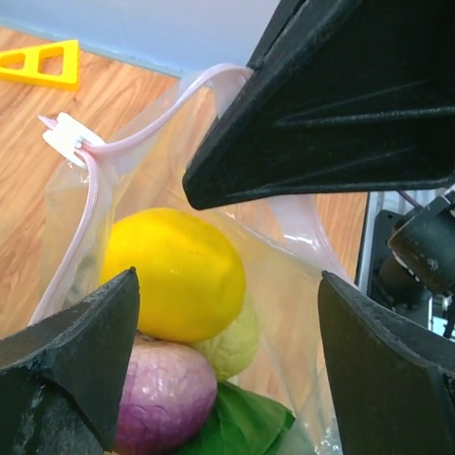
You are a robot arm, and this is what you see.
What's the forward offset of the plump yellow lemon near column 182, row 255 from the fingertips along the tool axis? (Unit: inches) 0.7
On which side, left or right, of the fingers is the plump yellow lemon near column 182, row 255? left
